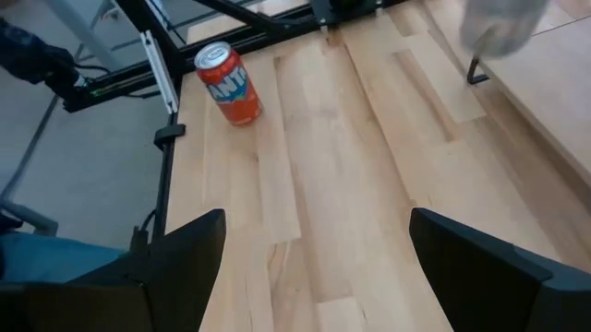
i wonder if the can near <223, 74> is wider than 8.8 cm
nope
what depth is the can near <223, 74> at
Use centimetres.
41.2 cm, roughly.
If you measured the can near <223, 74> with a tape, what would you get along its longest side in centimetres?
Roughly 12.9 cm at its longest.
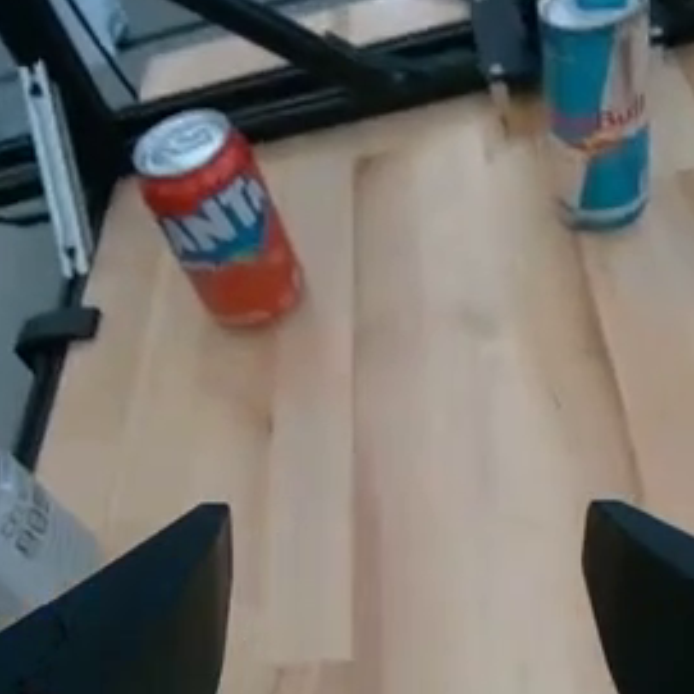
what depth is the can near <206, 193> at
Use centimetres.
43.4 cm, roughly.
